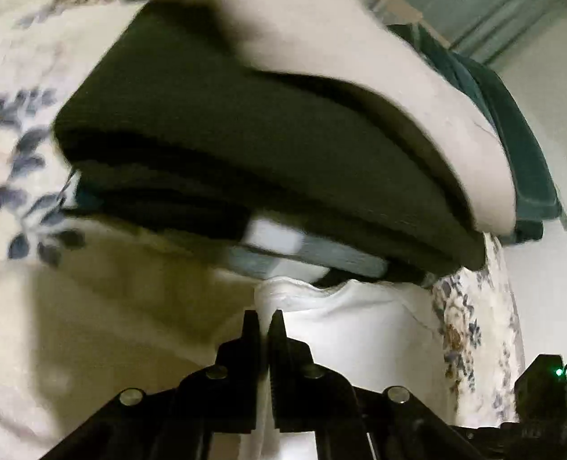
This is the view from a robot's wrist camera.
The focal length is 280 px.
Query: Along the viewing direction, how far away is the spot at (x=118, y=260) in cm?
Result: 13.7
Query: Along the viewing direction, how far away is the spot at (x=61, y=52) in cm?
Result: 17.3
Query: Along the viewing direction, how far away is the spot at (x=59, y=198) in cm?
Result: 13.0
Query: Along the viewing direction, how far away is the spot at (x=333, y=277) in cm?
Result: 17.3
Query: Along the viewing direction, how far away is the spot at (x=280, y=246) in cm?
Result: 13.6
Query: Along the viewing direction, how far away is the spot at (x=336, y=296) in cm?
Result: 17.9
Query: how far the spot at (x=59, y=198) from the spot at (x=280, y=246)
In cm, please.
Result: 14.1
